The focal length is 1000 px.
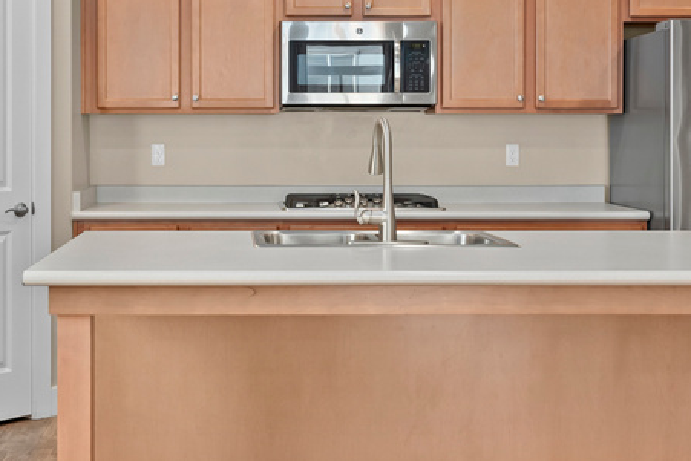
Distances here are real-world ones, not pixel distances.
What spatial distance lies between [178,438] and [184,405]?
0.10 meters

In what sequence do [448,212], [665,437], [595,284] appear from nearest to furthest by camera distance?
[595,284] < [665,437] < [448,212]

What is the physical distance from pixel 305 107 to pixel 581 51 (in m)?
1.34

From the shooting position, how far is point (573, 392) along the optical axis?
300 cm

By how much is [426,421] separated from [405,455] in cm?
12

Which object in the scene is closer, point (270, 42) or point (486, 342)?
point (486, 342)

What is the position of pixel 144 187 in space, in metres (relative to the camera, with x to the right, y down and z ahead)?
(-1.01, -0.22, 5.00)

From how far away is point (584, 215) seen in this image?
467cm

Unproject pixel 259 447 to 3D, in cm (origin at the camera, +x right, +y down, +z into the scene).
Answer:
(-25, 62, 295)

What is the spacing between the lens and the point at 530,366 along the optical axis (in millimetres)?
2983

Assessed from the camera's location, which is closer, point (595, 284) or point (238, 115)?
point (595, 284)

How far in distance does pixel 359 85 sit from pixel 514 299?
7.67ft

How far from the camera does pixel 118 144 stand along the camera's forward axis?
4969 mm

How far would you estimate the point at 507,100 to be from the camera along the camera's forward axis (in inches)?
191

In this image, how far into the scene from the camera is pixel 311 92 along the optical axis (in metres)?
4.67

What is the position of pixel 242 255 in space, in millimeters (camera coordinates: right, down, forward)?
(-275, 64, 2680)

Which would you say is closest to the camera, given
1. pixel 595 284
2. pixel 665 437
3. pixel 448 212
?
pixel 595 284

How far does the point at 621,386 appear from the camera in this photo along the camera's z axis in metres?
3.01

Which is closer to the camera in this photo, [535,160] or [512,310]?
[512,310]

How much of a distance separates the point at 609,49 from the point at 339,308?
2.88m

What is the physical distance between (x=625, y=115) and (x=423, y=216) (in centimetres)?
119

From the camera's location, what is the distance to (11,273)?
4138 mm

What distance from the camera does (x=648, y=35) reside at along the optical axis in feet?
15.4
